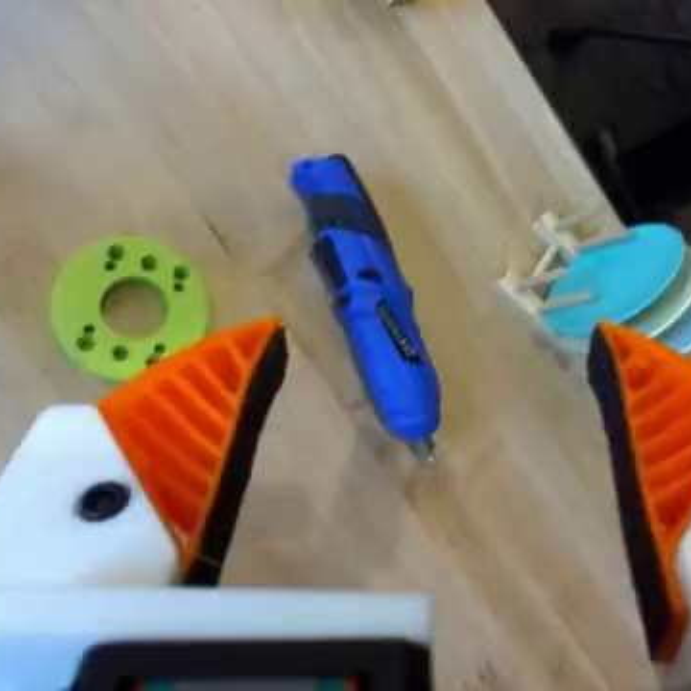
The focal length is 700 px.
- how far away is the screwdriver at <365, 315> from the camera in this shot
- 47.0 cm
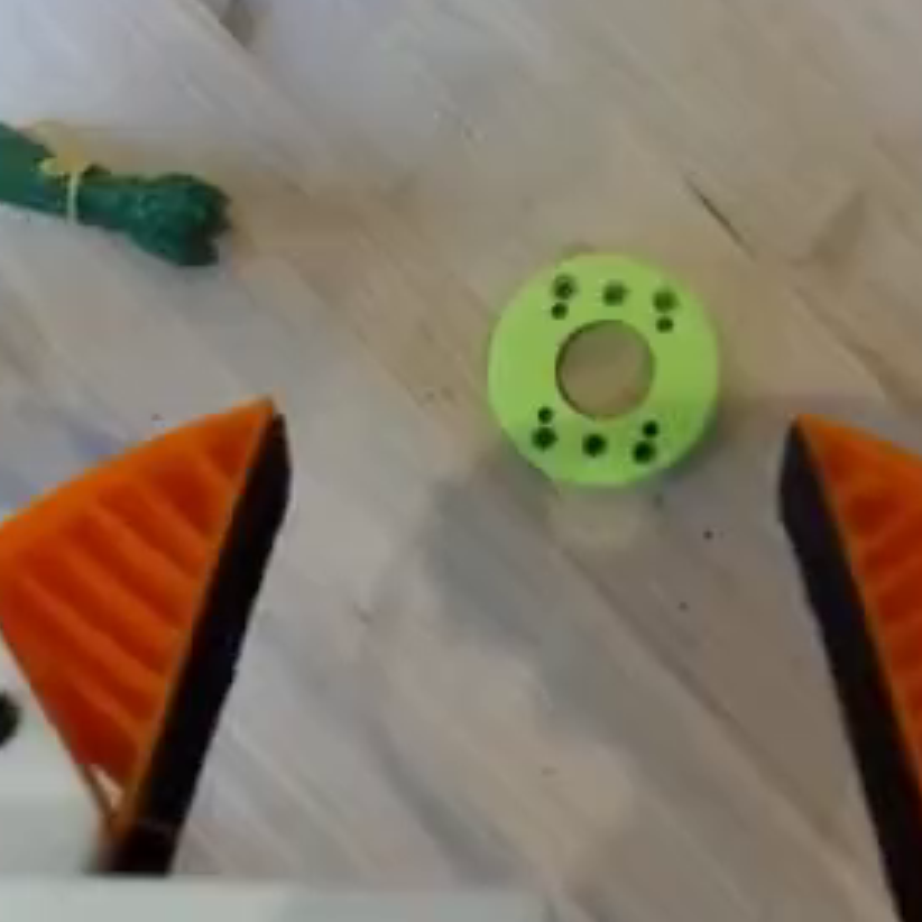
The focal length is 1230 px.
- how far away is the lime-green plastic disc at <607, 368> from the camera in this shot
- 48.9 cm
